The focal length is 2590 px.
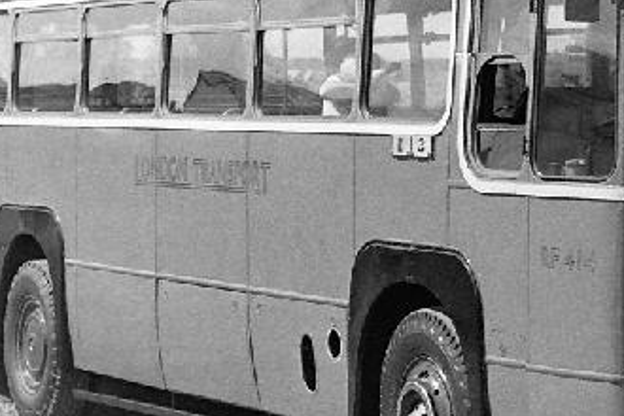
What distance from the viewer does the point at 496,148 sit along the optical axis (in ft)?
35.1

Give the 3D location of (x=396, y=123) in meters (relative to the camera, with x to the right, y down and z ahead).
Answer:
(0.37, -0.37, 11.50)

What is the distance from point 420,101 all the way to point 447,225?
2.13 ft

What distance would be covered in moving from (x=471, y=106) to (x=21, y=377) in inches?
218

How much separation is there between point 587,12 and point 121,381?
5.99 m

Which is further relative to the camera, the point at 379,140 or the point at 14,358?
the point at 14,358

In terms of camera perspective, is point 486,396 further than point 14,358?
No

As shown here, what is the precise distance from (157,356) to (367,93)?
264 centimetres

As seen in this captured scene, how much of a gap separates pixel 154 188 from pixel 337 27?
214 centimetres

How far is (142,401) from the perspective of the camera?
14968 millimetres

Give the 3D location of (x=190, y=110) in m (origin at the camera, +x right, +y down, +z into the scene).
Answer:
(-0.63, -0.51, 13.54)

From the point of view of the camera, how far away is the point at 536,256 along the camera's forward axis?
10346mm

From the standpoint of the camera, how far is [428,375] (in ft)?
36.7

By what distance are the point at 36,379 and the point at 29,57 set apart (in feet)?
6.34

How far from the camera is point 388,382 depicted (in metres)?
11.5

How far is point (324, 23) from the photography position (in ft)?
40.0

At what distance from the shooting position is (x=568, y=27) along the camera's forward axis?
1023 centimetres

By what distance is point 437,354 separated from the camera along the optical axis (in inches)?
436

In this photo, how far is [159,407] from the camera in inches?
561

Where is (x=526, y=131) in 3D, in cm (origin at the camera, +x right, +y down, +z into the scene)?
(87, -31, 1041)
